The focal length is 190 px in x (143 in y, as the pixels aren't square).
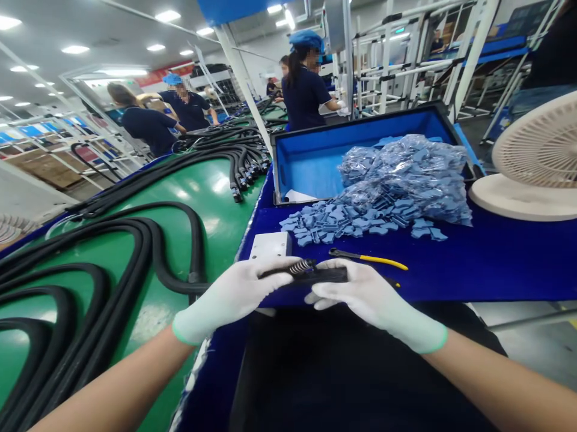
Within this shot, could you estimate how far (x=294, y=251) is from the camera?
48.4 cm

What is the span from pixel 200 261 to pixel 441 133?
963 millimetres

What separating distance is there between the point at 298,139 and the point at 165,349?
885 mm

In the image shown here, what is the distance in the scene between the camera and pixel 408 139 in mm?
436

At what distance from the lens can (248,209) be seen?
86.9 centimetres

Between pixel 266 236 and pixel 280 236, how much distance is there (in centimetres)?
3.7

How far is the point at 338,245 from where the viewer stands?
0.460 metres

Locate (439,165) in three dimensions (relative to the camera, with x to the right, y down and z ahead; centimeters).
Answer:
(34.2, -15.2, 40.9)

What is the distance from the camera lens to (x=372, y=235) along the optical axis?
0.467m

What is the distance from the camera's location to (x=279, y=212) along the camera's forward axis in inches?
24.63

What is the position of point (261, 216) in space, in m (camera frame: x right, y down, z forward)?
(-0.088, 0.004, 0.636)

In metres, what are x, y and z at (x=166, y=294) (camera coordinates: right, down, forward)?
(-0.363, 0.310, 0.584)

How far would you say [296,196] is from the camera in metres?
0.801

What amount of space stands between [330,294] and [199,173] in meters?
2.654

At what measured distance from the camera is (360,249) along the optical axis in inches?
17.16

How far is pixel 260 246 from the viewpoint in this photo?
1.514 feet

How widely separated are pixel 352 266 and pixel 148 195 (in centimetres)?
213.0

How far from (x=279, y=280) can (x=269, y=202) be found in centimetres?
54.4
